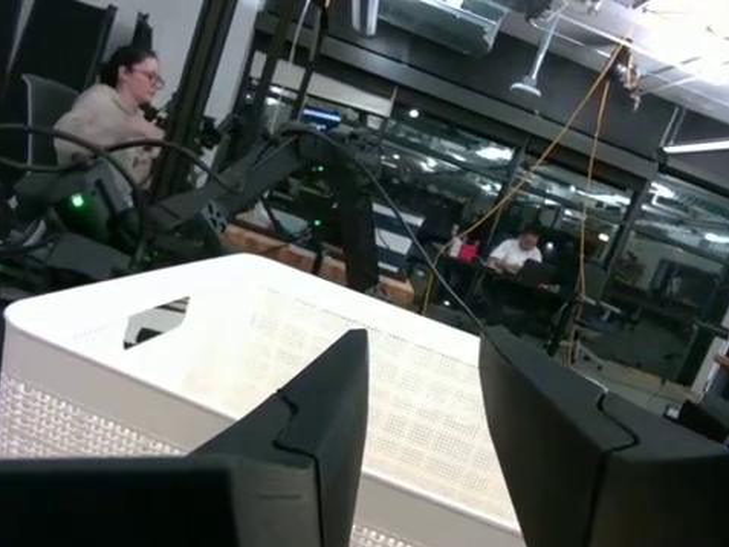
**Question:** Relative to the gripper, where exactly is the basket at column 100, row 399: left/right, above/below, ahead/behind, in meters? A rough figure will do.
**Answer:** Left by 0.14 meters; down by 0.07 meters; forward by 0.09 meters.

